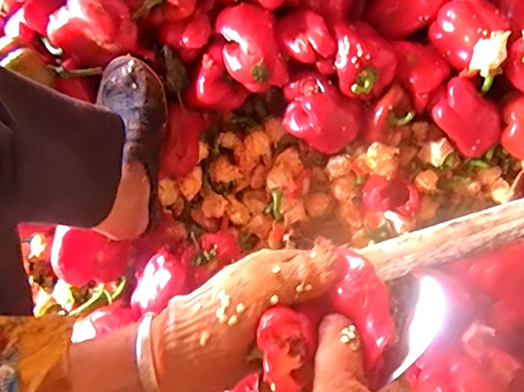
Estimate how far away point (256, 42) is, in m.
0.623
